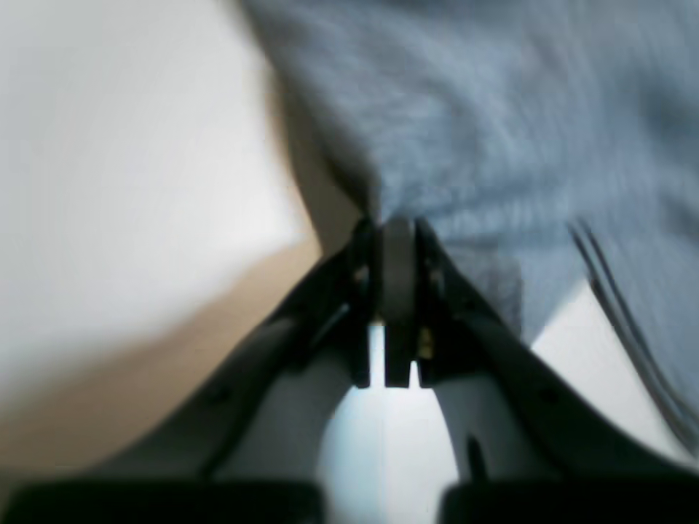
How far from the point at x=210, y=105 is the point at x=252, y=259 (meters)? approximately 0.050 meters
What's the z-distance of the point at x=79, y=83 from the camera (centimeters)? approximately 11.7 centimeters
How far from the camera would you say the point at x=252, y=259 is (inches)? approximately 5.0 inches
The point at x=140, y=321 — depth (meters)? approximately 0.114 meters
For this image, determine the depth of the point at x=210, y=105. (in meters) approximately 0.128 meters
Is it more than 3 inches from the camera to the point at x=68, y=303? yes
